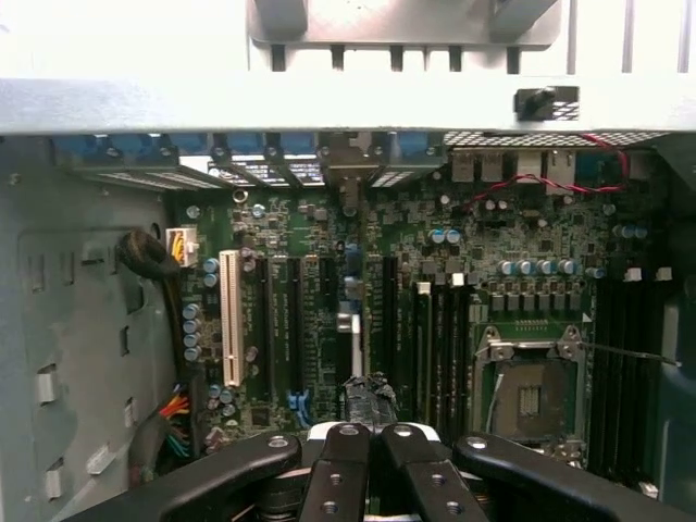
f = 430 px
Q1. Is the camera closer to the point at (672, 50) than to the point at (26, 181)?
A1. no

Q2. What's the z-distance of the point at (385, 161) from the camera? No need to be exact. Answer in a sentence.
A2. The distance from the camera to the point at (385, 161) is 167 mm.

Q3. How far away does the point at (512, 120) sit from the point where this was shot? No need to be exact. Answer in a sentence.
A3. In camera coordinates, the point at (512, 120) has a depth of 126 mm.

Q4. What's the length of the vector from the point at (512, 120) to the point at (26, 181)? No need to be exact. Answer in a sentence.
A4. The vector from the point at (512, 120) to the point at (26, 181) has a length of 166 mm.

Q5. Any idea how far the point at (385, 161) is from the point at (672, 50)? No need to be exact. Answer in a sentence.
A5. Taking depth into account, the point at (385, 161) and the point at (672, 50) are 265 mm apart.

